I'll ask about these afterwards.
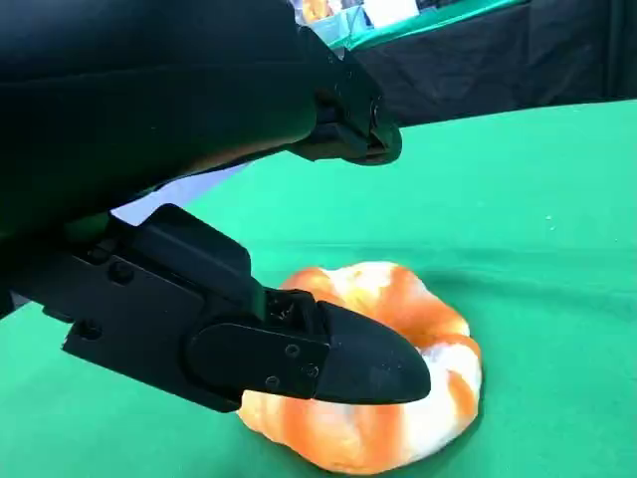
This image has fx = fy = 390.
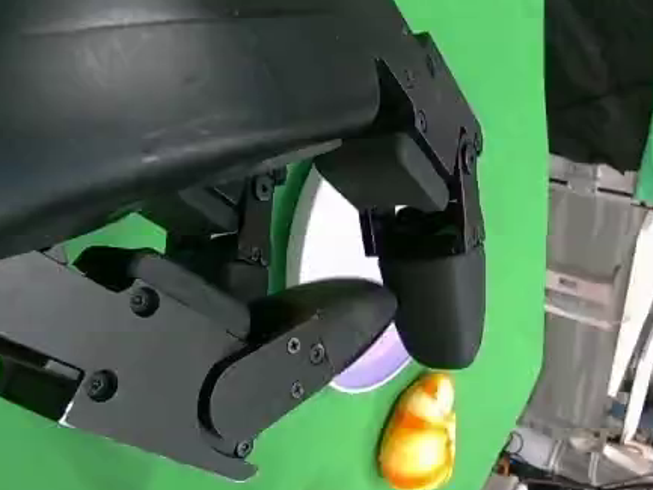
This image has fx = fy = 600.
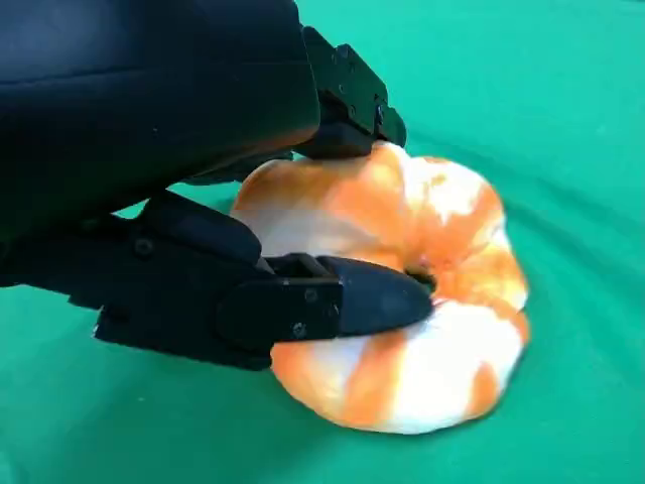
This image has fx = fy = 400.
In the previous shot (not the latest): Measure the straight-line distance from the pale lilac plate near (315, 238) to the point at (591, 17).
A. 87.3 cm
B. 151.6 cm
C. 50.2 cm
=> A.
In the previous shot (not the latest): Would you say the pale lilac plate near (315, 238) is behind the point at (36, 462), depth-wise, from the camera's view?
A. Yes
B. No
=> A.
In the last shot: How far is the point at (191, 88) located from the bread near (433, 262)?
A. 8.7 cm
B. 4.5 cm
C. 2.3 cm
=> A.
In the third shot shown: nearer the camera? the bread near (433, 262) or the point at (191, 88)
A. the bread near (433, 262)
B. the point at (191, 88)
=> B.
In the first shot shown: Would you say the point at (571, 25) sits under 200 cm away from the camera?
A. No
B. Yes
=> B.
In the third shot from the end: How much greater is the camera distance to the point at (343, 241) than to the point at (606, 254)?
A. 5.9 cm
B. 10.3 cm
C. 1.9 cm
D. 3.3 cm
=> B.
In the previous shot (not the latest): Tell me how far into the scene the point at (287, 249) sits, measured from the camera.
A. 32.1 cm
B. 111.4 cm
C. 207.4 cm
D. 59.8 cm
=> A.
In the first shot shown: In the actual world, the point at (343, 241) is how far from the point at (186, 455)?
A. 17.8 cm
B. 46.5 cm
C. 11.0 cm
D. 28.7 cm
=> A.
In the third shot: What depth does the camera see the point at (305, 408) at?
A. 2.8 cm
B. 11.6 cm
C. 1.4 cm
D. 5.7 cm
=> B.
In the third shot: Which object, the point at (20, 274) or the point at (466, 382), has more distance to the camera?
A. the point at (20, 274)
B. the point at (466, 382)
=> B.
